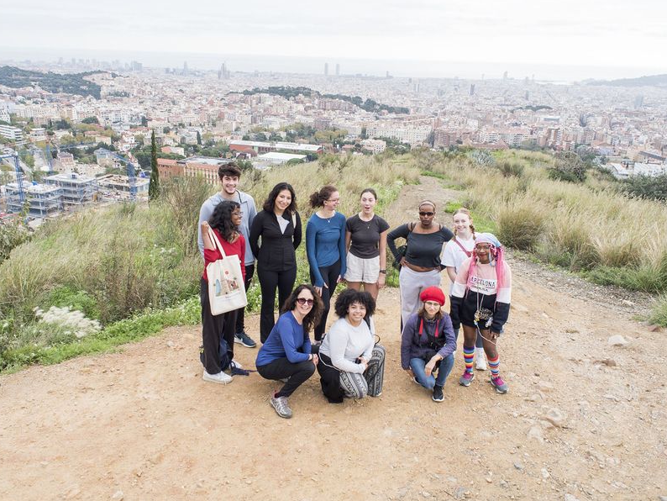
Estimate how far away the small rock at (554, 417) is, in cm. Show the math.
Opposite edges: (542, 418), (566, 418)
True size: about 17.1 cm
Size in the image = 566 - 542 = 24 px
Focal length: about 480 px
Depth = focal length * true size / size in the image = 480 * 17.1 / 24 = 342.0 cm
